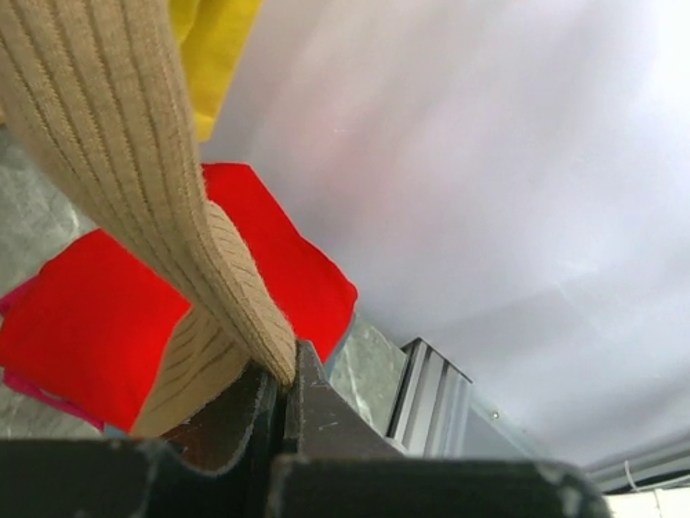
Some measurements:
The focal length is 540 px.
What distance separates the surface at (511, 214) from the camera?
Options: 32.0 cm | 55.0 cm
55.0 cm
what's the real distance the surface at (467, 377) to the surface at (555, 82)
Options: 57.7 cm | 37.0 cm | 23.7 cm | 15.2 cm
37.0 cm
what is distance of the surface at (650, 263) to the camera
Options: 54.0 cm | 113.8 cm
54.0 cm
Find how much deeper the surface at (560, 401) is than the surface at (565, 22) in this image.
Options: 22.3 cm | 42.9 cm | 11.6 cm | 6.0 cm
22.3 cm
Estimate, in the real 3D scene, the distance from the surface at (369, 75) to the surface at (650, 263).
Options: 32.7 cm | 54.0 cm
32.7 cm
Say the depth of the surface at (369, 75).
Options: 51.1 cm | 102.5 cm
51.1 cm
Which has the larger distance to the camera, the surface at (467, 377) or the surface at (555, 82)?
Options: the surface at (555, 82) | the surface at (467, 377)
the surface at (467, 377)
